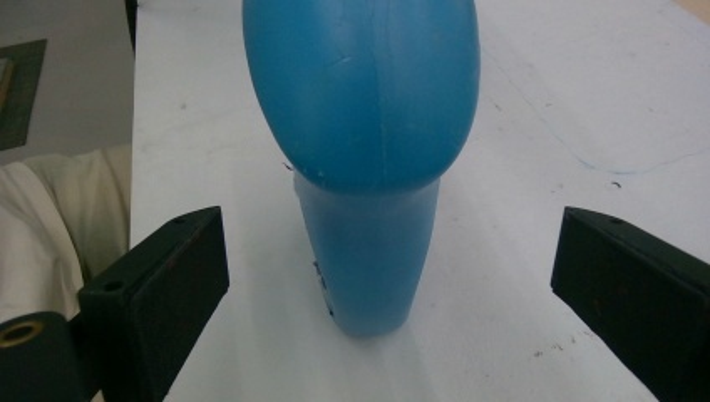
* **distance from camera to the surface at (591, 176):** 9.4 inches
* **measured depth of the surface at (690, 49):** 12.0 inches
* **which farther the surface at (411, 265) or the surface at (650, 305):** the surface at (411, 265)
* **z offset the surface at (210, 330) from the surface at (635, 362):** 4.8 inches
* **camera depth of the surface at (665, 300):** 2.6 inches
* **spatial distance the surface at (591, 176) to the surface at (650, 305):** 7.9 inches
